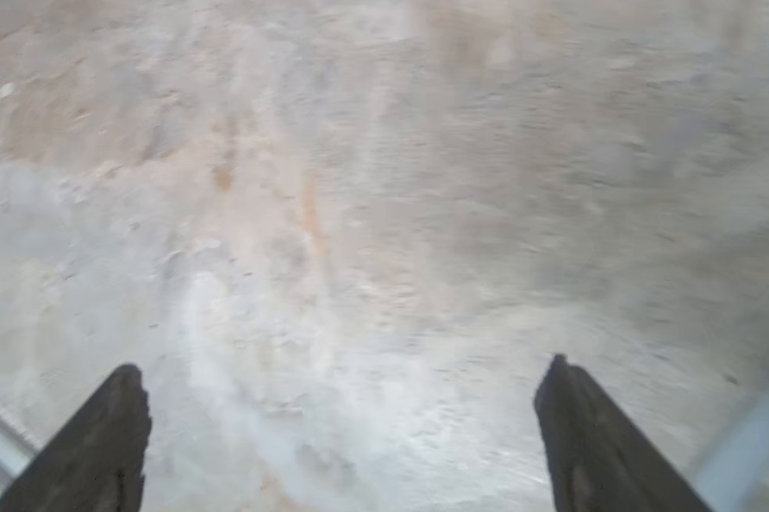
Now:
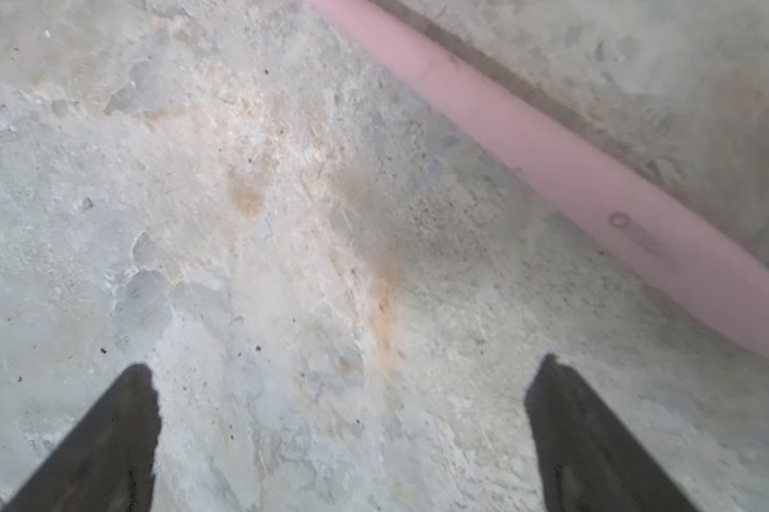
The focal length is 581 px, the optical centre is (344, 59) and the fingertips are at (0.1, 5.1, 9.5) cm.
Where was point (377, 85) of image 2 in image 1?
[279, 86]
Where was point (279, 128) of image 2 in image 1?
[234, 132]
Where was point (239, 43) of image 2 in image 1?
[207, 94]
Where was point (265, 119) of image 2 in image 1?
[226, 130]
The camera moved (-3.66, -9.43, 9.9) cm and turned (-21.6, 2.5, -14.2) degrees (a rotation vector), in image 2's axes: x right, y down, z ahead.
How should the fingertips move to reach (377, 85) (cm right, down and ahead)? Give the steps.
In image 1: (279, 86)
Lens distortion: small
Without the rotation = (279, 86) rotated by (21.6, -2.5, 14.2) degrees = (272, -160)
Disparity in y = -160 − 85 = -245 px
Pixels from centre = -160 − 59 = -219 px
Depth = (focal length × move down − pixels from centre × move ahead) ÷ disparity = (581 × (-9.43) − (-219) × 9.9) ÷ (-245) = (-5478.83 − (-2168.1)) ÷ (-245) = -3310.73 ÷ (-245) = 13.5 cm
Right of the camera = (x − centre x) × depth ÷ focal length = (377 − 344) × 13.5 ÷ 581 = 0.8 cm
Down from the camera = (y − centre y) × depth ÷ focal length = (85 − 59) × 13.5 ÷ 581 = 0.6 cm
Offset = (right, down, depth) − fingertips = (0.8, 0.6, 13.5) − (0.1, 5.1, 9.5) = (0.7, -4.5, 4.0) cm
Is that point where the fingertips would close? no
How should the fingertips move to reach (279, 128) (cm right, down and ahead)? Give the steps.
In image 1: (234, 132)
Lens distortion: small
Without the rotation = (234, 132) rotated by (21.6, -2.5, 14.2) degrees = (216, -123)
Disparity in y = -123 − 128 = -251 px
Pixels from centre = -123 − 59 = -182 px
Depth = (focal length × move down − pixels from centre × move ahead) ÷ disparity = (581 × (-9.43) − (-182) × 9.9) ÷ (-251) = (-5478.83 − (-1801.8)) ÷ (-251) = -3677.03 ÷ (-251) = 14.6 cm
Right of the camera ≈ -1.6 cm
Down from the camera ≈ 1.6 cm
Offset = (right, down, depth) − fingertips = (-1.6, 1.6, 14.6) − (0.1, 5.1, 9.5) = (-1.7, -3.5, 5.1) cm
Is that point where the fingertips would close? no
